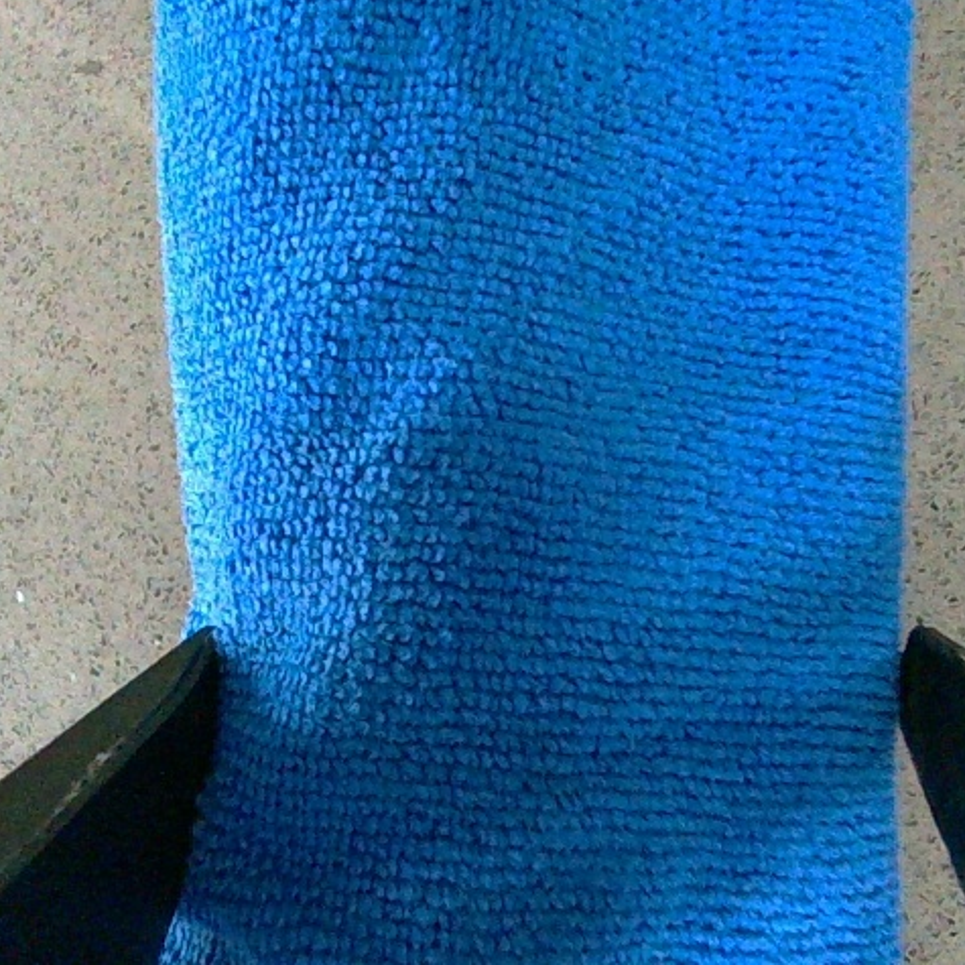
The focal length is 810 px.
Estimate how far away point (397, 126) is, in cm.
8.3
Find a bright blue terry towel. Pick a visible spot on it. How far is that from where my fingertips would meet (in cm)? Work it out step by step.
Where the fingertips would meet: at (556, 660), depth ≈ 10.2 cm
Bright blue terry towel: at (537, 269), depth ≈ 8.5 cm
Forward = object depth - fingertip depth = 8.5 - 10.2 = -1.7 cm
Right of the fingertips ≈ -0.3 cm
Down from the fingertips ≈ -4.5 cm
Straight-line distance = √(forward² + right² + down²) = √((-1.7)² + (-0.3)² + (-4.5)²) = 4.8 cm
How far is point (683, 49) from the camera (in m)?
0.10
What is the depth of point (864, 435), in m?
0.10
